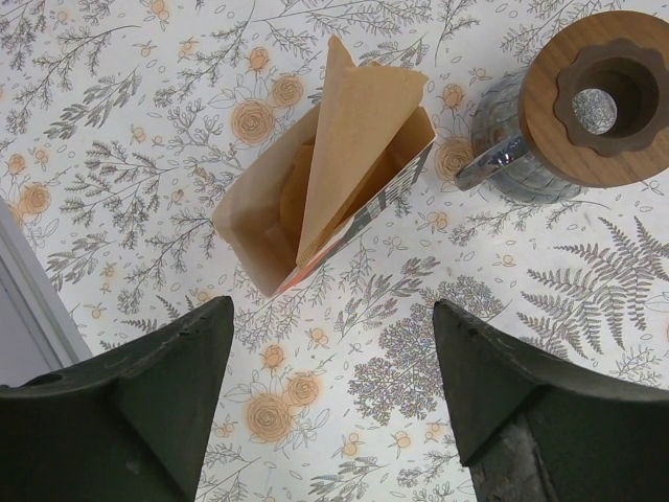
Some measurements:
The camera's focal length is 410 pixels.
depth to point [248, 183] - 10 in
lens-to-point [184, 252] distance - 15 in
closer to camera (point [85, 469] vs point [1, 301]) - point [85, 469]
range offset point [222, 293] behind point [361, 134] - 8 in
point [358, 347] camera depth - 14 in
